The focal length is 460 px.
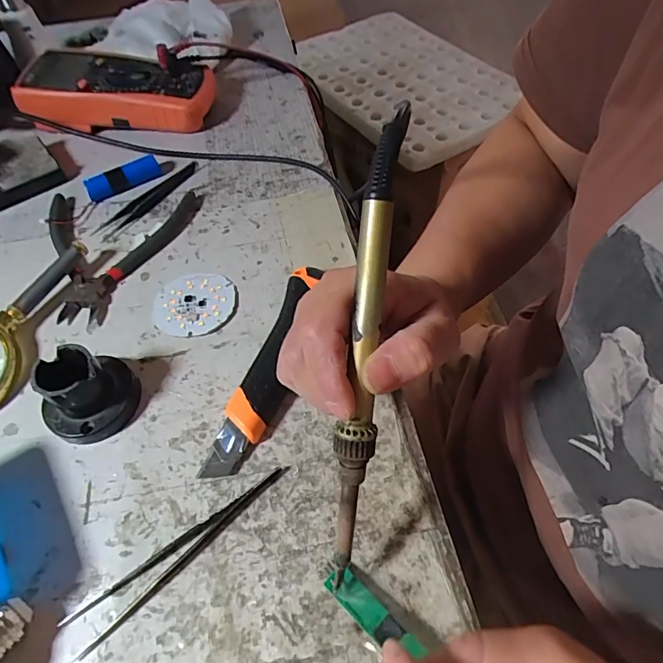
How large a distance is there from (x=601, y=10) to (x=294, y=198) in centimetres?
24.6

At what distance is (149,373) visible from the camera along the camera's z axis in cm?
31.4

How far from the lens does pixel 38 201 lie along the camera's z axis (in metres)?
0.42

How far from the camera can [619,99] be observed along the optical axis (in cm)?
23.4

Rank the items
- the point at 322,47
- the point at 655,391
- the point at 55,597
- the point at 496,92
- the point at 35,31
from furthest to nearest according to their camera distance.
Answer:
the point at 322,47, the point at 496,92, the point at 35,31, the point at 55,597, the point at 655,391

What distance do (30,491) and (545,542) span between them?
0.32 m

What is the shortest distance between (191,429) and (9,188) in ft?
0.99

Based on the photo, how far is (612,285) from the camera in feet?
0.70

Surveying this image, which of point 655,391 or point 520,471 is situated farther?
point 520,471

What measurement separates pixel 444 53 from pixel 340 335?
1.21 metres

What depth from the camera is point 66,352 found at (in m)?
0.28

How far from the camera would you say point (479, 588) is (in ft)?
1.32

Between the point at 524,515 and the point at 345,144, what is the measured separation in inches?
40.35

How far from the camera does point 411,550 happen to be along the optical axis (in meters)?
0.24

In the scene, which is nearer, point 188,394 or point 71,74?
point 188,394

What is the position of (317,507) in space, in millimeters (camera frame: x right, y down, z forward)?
(-8, 99, 258)

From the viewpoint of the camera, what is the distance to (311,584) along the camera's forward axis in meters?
0.24

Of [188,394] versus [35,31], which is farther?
[35,31]

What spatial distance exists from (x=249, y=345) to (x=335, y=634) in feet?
0.59

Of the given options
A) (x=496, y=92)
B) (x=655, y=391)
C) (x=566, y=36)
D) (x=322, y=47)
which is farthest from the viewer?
(x=322, y=47)

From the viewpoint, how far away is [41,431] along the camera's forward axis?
29.3cm

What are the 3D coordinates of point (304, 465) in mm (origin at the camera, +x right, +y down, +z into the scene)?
(-16, 80, 272)

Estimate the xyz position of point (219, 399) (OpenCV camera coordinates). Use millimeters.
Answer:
(-74, 44, 300)
